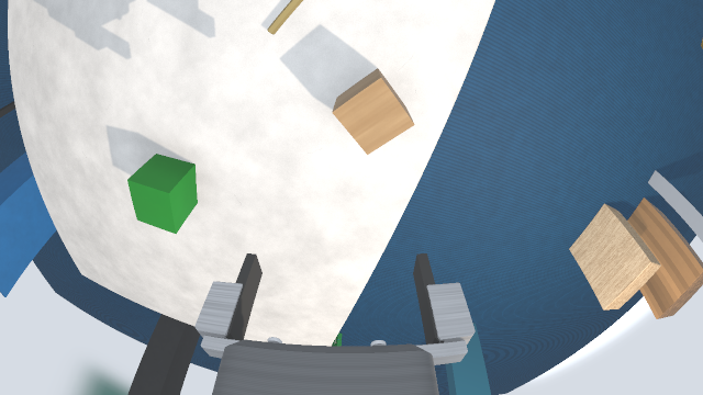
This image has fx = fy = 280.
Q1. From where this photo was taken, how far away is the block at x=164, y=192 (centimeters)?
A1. Looks like 20.9cm.

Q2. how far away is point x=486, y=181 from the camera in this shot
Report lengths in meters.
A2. Its depth is about 1.219m.

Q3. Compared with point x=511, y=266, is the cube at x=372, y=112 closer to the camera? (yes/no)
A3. yes

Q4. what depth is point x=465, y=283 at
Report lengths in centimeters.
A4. The depth is 167.8cm.

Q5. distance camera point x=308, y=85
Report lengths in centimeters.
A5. It's about 20.7cm away.

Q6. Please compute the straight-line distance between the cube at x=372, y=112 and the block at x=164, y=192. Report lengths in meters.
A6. Approximately 0.191m.

